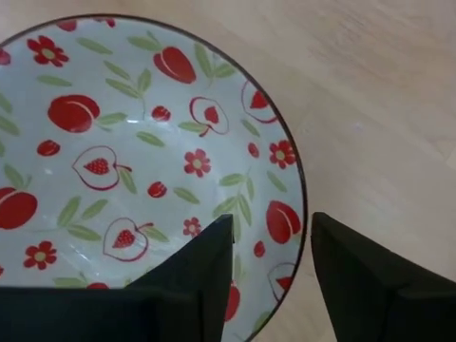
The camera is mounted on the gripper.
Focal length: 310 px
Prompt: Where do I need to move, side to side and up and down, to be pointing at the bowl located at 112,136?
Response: left 6.3 cm; up 2.5 cm

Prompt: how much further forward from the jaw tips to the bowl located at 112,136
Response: approximately 2.9 cm

